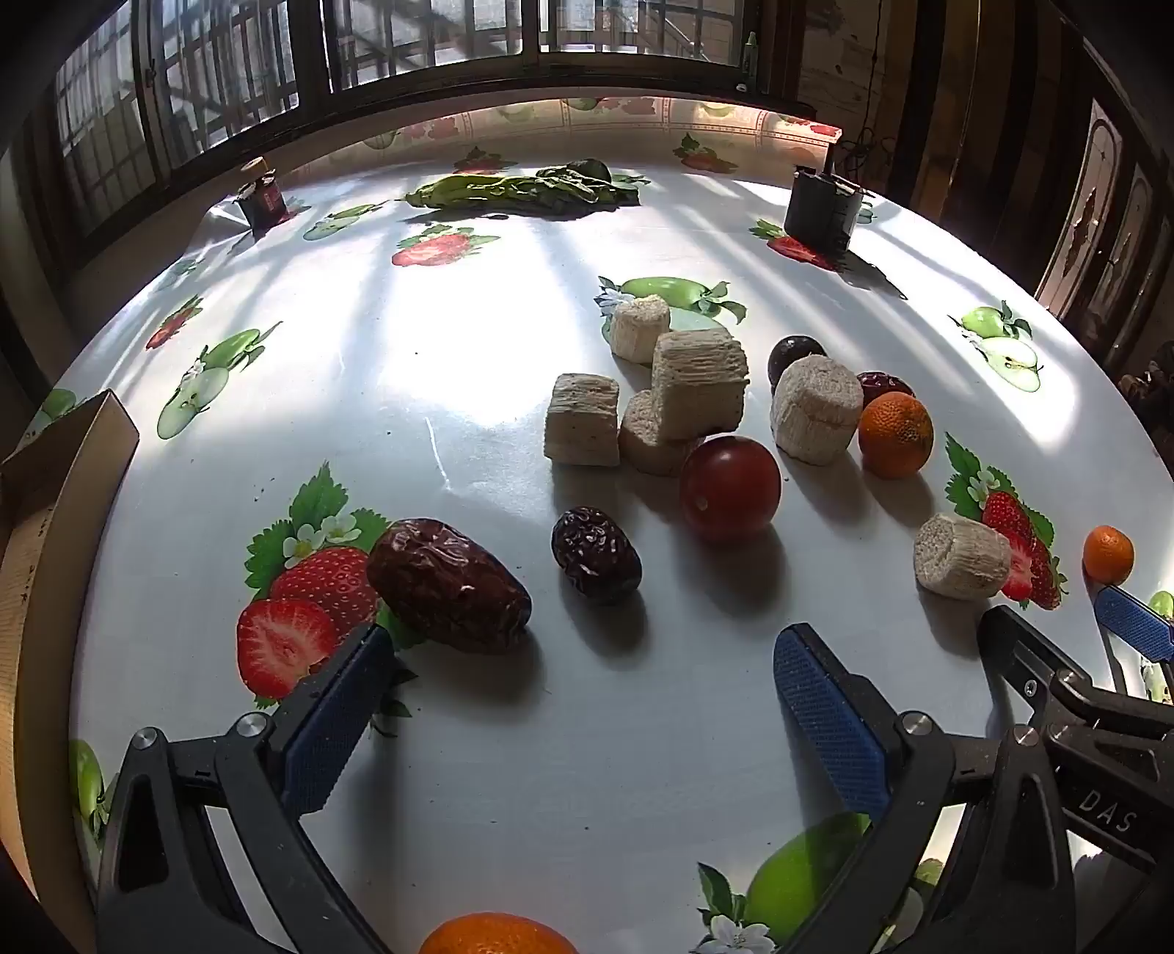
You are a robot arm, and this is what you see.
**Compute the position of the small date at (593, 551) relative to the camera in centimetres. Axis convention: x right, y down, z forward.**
(0.2, 1.4, 11.1)

